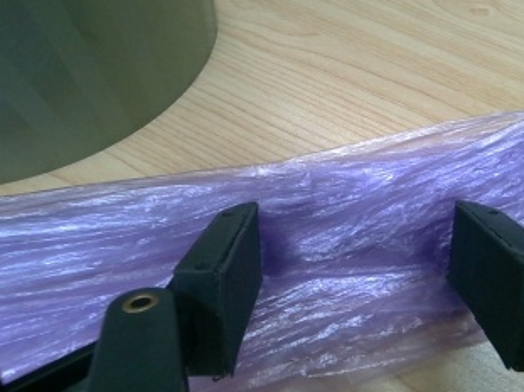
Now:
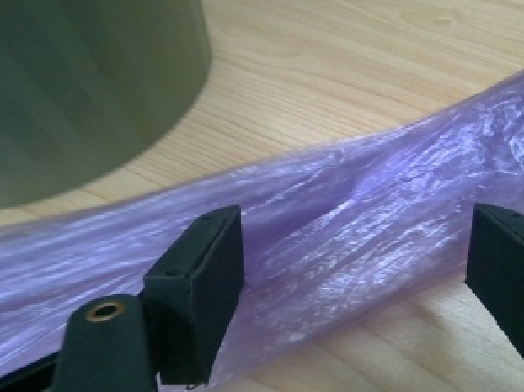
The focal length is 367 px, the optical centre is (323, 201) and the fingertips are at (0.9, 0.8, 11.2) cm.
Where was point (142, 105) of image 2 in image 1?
[131, 78]
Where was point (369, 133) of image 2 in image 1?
[396, 132]
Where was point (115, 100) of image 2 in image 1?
[97, 69]
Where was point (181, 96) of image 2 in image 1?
[179, 73]
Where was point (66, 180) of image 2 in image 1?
[34, 164]
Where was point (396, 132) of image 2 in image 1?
[425, 133]
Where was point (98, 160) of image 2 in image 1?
[74, 141]
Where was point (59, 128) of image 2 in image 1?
[24, 99]
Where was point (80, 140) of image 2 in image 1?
[50, 116]
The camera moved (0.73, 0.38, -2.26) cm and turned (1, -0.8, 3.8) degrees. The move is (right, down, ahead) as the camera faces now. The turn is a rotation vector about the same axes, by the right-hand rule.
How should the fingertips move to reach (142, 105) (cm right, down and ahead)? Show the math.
Match in image 1: (131, 78)
Lens distortion: small
Without the rotation = (131, 78) rotated by (-1, 0.8, -3.8) degrees = (131, 99)
Parallax in x = 131 - 142 = -11 px
Pixels from centre = 131 - 323 = -192 px
Depth = (focal length * move right - pixels from centre * move ahead) / parallax = (367 * 0.73 - (-192) * (-2.26)) / (-11) = (267.91 - 433.92) / (-11) = -166.01 / (-11) = 15.1 cm
Right of the camera = (x - centre x) * depth / focal length = (142 - 323) * 15.1 / 367 = -7.4 cm
Down from the camera = (y - centre y) * depth / focal length = (105 - 201) * 15.1 / 367 = -3.9 cm
From the fingertips = (right, down, depth) - fingertips = (-7.4, -3.9, 15.1) - (0.9, 0.8, 11.2) = (-8.3, -4.7, 3.9) cm
If I closed now, would that point be between the fingertips? no
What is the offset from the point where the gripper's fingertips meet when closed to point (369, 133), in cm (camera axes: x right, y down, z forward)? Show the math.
Match in image 1: (396, 132)
Lens distortion: small
Without the rotation = (396, 132) rotated by (-1, 0.8, -3.8) degrees = (397, 134)
Parallax in x = 397 - 369 = 28 px
Pixels from centre = 397 - 323 = 74 px
Depth = (focal length * move right - pixels from centre * move ahead) / parallax = (367 * 0.73 - 74 * (-2.26)) / 28 = (267.91 - (-167.24)) / 28 = 435.15 / 28 = 15.5 cm
Right of the camera = (x - centre x) * depth / focal length = (369 - 323) * 15.5 / 367 = 1.9 cm
Down from the camera = (y - centre y) * depth / focal length = (133 - 201) * 15.5 / 367 = -2.9 cm
From the fingertips = (right, down, depth) - fingertips = (1.9, -2.9, 15.5) - (0.9, 0.8, 11.2) = (1.0, -3.7, 4.3) cm
If I closed now, would that point be between the fingertips? no
